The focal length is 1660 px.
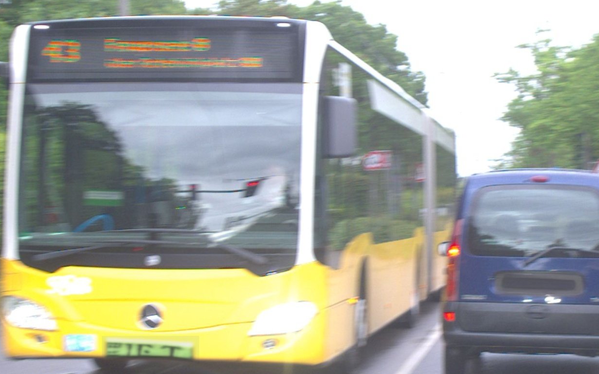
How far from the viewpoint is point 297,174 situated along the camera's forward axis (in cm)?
1348

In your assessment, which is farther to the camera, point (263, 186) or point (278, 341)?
point (263, 186)

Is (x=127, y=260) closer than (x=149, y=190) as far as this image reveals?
Yes

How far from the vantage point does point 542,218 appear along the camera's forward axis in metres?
13.1

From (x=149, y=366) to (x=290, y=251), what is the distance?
137 centimetres

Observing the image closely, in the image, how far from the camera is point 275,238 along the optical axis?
12341mm

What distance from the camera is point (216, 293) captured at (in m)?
12.3

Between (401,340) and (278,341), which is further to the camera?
(401,340)

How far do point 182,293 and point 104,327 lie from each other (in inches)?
25.6

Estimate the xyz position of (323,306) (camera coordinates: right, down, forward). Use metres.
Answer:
(0.18, 0.89, 12.42)

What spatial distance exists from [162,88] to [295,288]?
184 centimetres

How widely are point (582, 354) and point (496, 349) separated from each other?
27.1 inches

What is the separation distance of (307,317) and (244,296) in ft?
1.62

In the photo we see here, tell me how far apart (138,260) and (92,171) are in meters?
2.21

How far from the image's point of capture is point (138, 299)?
12.4 m

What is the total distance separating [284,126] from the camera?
14247mm

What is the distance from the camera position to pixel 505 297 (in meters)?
13.1

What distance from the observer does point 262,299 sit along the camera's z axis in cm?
1229

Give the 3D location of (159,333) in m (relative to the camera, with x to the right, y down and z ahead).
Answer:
(-1.05, 1.09, 12.39)

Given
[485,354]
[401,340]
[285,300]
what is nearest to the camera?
[285,300]

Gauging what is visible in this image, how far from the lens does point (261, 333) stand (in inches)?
486

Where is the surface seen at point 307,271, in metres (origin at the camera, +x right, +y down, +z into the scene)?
(0.06, 0.62, 12.30)

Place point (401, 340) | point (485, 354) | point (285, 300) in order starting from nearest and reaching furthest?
point (285, 300), point (485, 354), point (401, 340)
